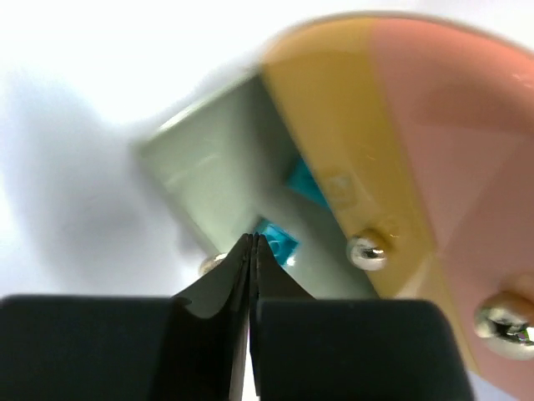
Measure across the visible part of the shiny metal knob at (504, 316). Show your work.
True span ≈ 2.1 cm
Edges: (504, 293), (504, 356)
Span in pixels = 356 − 293 = 63 px
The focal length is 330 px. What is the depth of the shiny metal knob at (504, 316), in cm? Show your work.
Depth = focal length × true span / span in pixels = 330 × 2.1 / 63 = 11.0 cm
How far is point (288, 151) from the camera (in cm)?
29.3
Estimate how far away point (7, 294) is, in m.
0.24
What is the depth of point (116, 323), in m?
0.03
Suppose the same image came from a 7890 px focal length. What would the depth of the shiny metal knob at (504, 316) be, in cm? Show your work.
Depth = focal length × true span / span in pixels = 7890 × 2.1 / 63 = 263.0 cm
